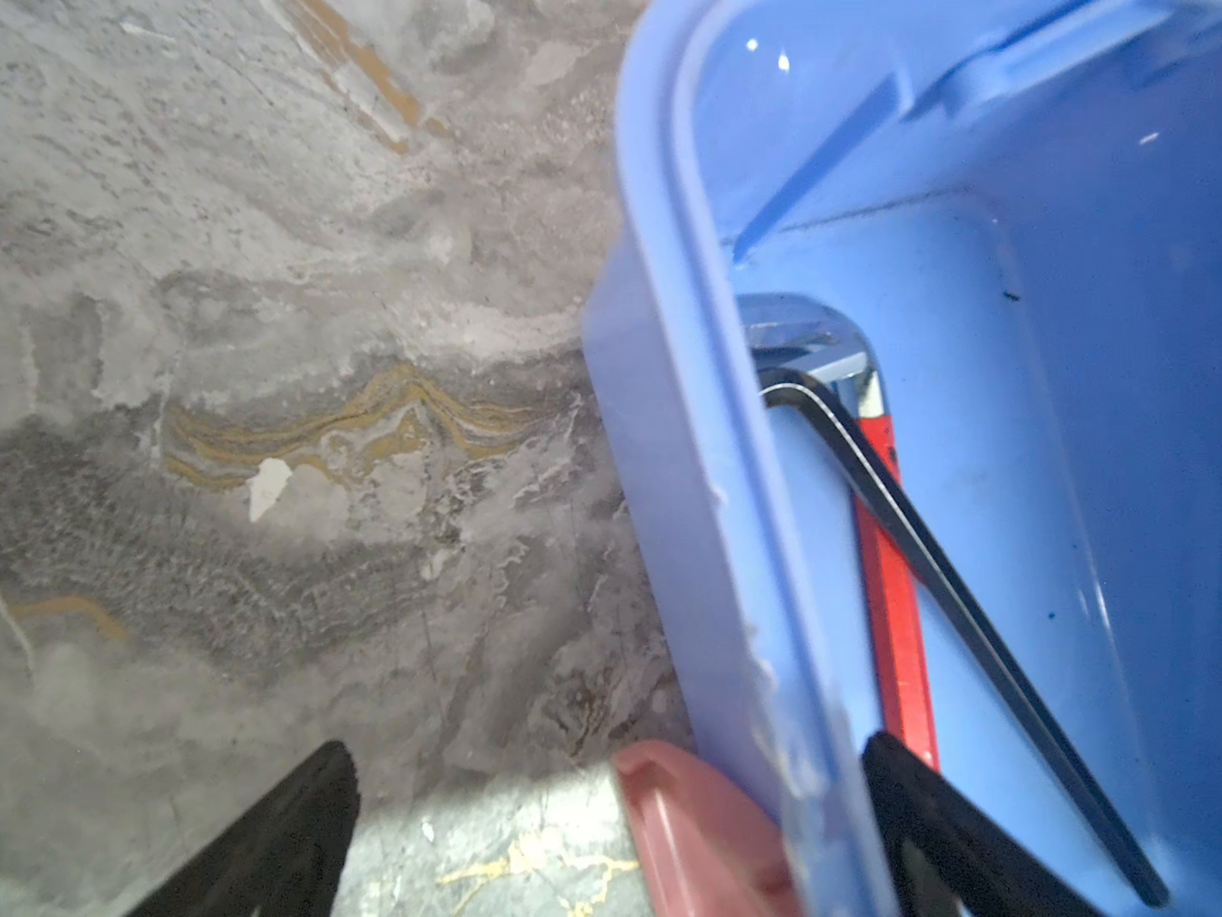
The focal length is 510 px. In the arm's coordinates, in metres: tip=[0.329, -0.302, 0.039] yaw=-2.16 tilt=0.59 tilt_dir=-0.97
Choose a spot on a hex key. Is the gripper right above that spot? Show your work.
Hex key: at (790, 390)
Going straight down, the gripper lands at: (570, 710)
Error right in the picture ≈ 0.051 m
Error up in the picture ≈ 0.071 m
Picture right, in the arm's axes = (cos(yaw), sin(yaw)) = (cos(-2.16), sin(-2.16)) = (-0.556, -0.831)
Picture up, in the arm's axes = (-sin(yaw), cos(yaw)) = (0.831, -0.556)
Move = error right · picture right + error up · picture up = 0.051 · (-0.556, -0.831) + 0.071 · (0.831, -0.556) = (0.031, -0.082) m
Target = tip + move = (0.329, -0.302) + (0.031, -0.082) = (0.360, -0.384) m
Distance to move = √(0.031² + (-0.082)²) = 0.088 m
Lined up (within 0.02 m)? 0.088 ≥ 0.02, so no
